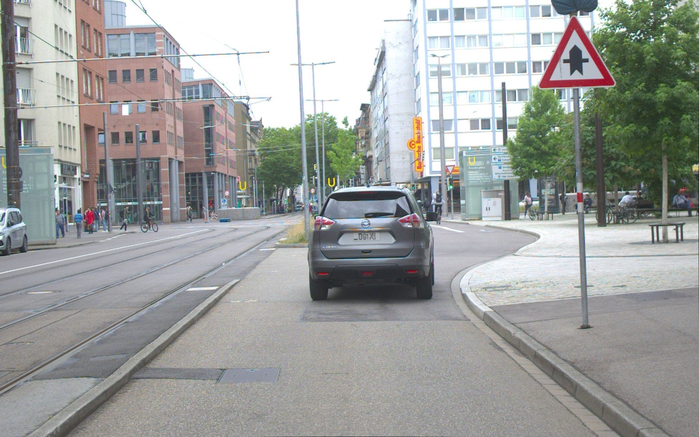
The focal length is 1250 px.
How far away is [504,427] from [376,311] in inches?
337

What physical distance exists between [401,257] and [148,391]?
768cm

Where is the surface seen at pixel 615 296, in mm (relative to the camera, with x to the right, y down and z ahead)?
(3503, 1079, 16320)

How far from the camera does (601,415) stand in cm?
889

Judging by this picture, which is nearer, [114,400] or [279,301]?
[114,400]

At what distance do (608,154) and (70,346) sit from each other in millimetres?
40345

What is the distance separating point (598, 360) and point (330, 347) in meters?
3.23

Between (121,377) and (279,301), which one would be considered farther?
(279,301)

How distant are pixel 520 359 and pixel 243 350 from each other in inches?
110

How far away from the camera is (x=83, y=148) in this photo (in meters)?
79.4

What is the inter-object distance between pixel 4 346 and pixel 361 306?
5.94 m

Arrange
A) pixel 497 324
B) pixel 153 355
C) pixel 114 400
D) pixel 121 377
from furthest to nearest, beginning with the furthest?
pixel 497 324 > pixel 153 355 > pixel 121 377 > pixel 114 400

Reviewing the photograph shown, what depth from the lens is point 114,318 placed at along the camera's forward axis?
16.2 m

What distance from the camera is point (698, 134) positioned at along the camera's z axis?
1215 inches

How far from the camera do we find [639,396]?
28.9 feet

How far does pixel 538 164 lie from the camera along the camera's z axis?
231 ft

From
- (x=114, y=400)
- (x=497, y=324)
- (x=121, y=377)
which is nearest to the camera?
(x=114, y=400)

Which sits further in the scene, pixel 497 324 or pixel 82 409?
pixel 497 324

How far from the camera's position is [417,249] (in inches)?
682

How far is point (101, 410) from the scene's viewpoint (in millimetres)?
8978

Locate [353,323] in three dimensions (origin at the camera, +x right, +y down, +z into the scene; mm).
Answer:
(74, 1337, 15270)

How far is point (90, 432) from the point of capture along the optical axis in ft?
27.1

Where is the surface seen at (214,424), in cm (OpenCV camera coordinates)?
(-91, 143, 853)
